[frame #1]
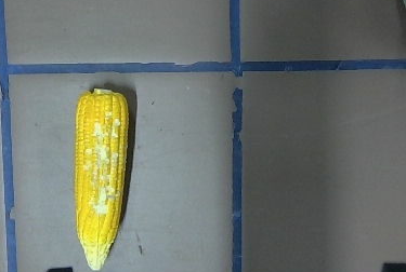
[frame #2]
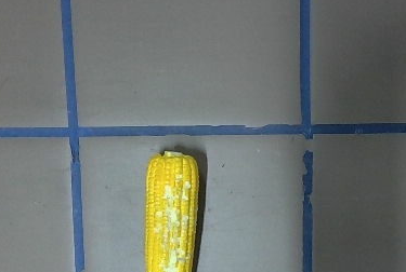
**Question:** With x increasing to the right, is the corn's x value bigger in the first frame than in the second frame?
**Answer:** no

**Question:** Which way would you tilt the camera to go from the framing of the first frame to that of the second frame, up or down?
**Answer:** up

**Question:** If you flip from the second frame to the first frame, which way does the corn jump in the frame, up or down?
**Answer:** up

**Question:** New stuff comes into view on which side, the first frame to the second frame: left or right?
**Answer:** left

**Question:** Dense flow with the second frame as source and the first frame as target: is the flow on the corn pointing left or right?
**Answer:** left

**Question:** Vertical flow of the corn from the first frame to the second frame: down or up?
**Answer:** down

